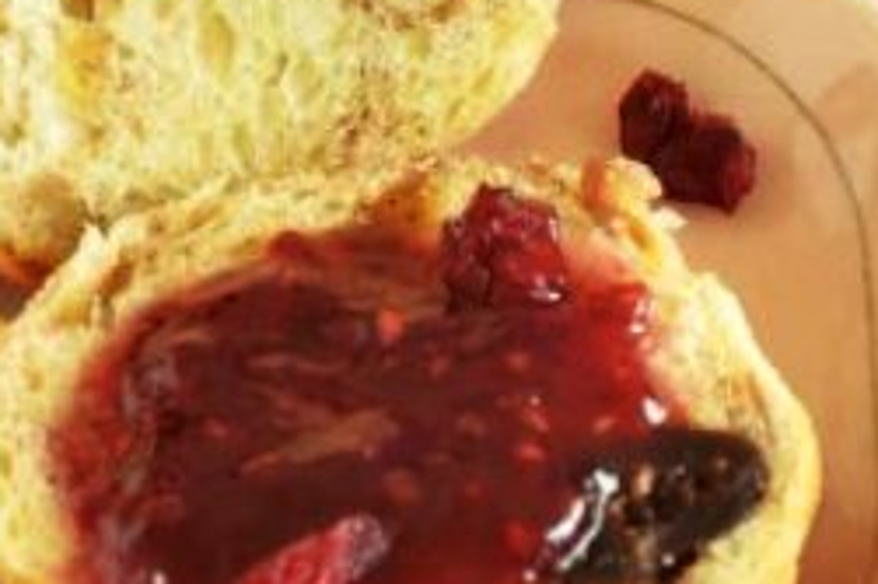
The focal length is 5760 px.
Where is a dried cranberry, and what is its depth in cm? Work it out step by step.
Position in the image: (648, 508)
Opposite edges: (540, 575), (753, 442)
Span in pixels = sqrt((753 - 540)**2 + (575 - 442)**2) = 251 px
Physical span ~ 2.1 cm
Distance = focal length * physical span / span in pixels = 5760 * 2.1 / 251 = 48.2 cm
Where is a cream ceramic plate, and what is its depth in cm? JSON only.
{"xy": [820, 278], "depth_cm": 53.2}
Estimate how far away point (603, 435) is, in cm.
49.1
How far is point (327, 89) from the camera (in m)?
0.547
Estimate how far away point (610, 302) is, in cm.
50.4
